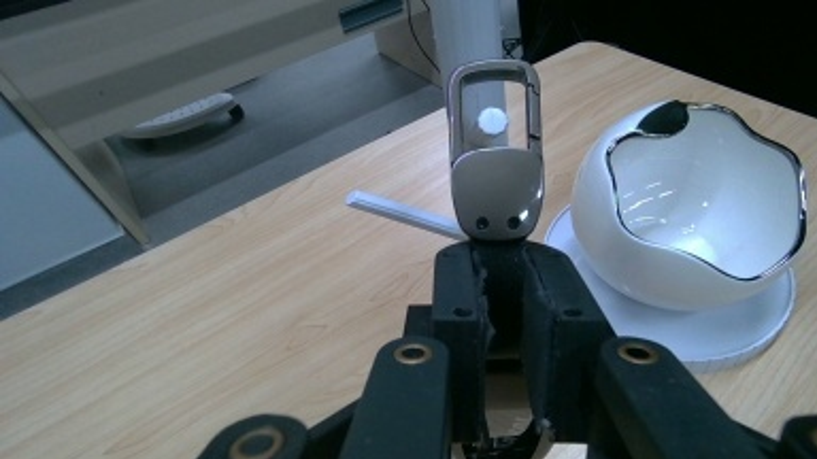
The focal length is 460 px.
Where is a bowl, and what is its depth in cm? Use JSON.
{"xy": [688, 207], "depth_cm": 32.8}
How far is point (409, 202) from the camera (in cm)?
42.7
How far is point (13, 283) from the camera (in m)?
1.204
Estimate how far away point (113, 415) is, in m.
0.312
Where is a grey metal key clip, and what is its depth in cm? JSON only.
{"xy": [496, 173], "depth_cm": 10.9}
